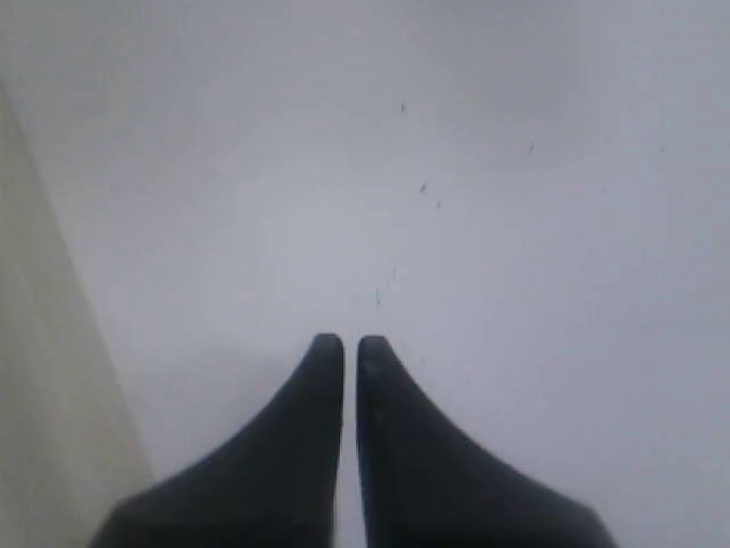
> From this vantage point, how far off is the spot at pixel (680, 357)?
793 mm.
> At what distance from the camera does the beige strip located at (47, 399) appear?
503 mm.
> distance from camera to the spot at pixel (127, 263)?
687 mm.
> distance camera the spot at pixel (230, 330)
701 mm.
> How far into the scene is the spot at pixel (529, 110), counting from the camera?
738 mm.
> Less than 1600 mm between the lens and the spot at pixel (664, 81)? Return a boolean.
True
